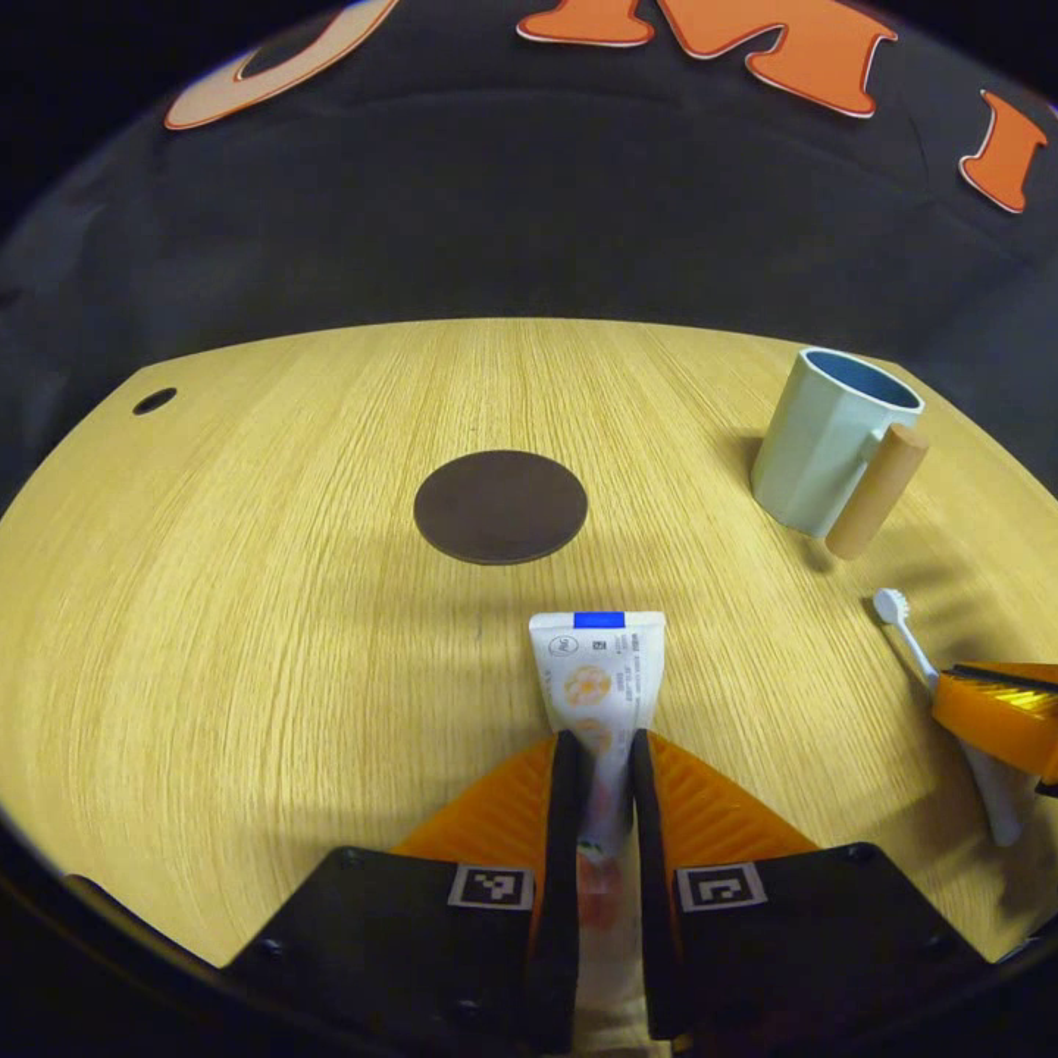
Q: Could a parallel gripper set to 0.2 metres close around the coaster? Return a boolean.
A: true
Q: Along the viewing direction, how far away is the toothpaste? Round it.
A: 0.13 metres
